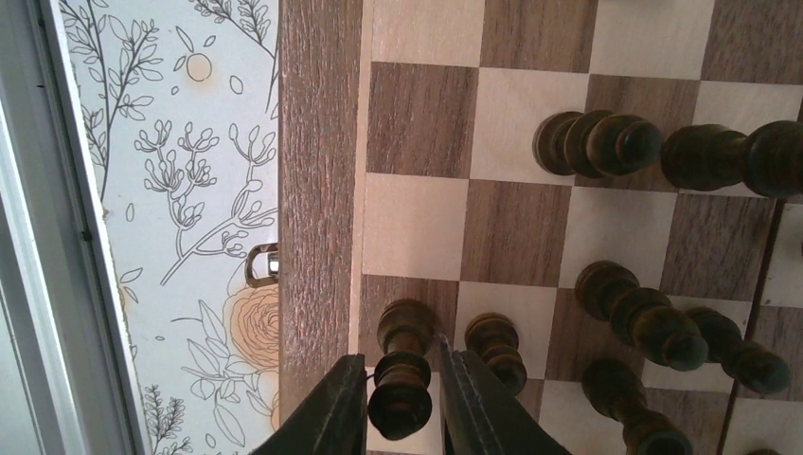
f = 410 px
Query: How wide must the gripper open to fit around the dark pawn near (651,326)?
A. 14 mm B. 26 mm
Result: A
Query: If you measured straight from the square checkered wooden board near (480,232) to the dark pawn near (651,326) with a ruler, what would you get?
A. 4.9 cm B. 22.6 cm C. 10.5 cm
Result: A
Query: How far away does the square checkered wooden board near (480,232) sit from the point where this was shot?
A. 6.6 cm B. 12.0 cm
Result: B
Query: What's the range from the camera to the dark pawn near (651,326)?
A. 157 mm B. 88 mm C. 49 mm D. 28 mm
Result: B
